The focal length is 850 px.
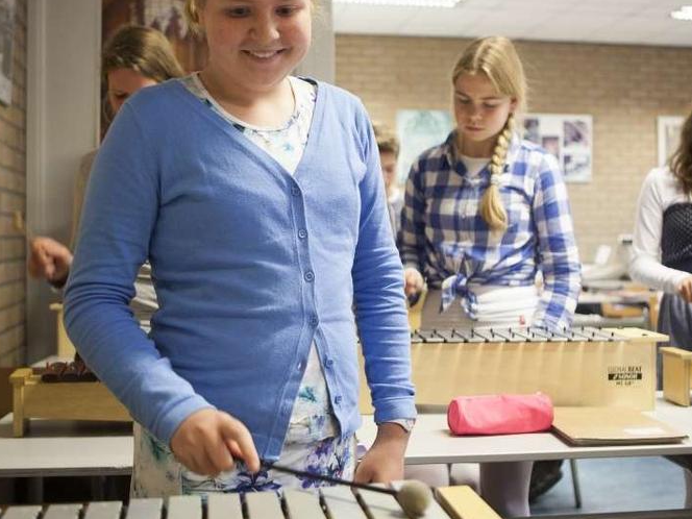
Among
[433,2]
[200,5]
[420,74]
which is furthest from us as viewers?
[420,74]

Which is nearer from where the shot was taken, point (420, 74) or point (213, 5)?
point (213, 5)

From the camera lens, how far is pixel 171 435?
1.16 metres

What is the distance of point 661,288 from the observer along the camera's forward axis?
2978mm

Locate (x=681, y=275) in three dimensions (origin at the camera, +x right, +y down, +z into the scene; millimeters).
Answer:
(1134, 54, 2888)

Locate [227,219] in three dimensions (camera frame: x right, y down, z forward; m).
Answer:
(-0.18, -0.06, 1.32)

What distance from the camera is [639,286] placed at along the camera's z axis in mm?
7805

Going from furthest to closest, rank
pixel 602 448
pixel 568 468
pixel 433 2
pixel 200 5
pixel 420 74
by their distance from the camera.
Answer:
1. pixel 420 74
2. pixel 433 2
3. pixel 568 468
4. pixel 602 448
5. pixel 200 5

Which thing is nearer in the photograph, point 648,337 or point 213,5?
point 213,5

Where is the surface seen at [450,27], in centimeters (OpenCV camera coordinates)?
(112, -248, 902)

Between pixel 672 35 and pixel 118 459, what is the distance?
348 inches

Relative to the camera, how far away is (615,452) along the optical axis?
2128mm

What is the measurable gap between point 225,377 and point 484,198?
1546 mm

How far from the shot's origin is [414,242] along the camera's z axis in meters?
2.96

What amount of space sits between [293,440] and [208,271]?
0.99 ft

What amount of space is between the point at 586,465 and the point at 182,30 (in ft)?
11.1

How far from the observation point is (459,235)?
2775mm

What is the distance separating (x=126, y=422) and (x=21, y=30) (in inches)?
91.5

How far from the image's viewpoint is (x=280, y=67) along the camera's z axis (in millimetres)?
1373

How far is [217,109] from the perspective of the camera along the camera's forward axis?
4.53ft

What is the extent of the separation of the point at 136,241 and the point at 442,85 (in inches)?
336

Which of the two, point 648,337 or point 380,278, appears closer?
point 380,278

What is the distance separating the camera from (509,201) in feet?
8.91
